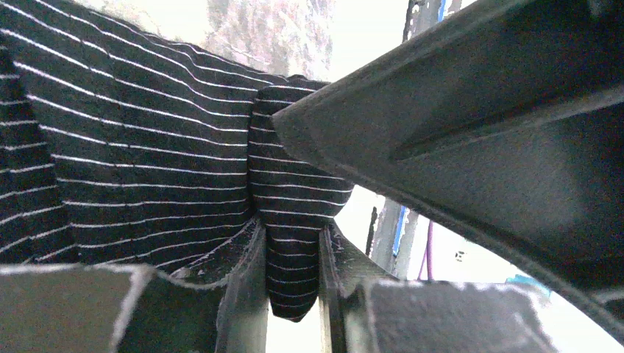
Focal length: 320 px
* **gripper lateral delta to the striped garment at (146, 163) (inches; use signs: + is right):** -1.6
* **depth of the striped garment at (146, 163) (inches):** 3.4
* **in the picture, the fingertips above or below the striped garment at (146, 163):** below
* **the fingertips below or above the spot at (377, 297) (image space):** above
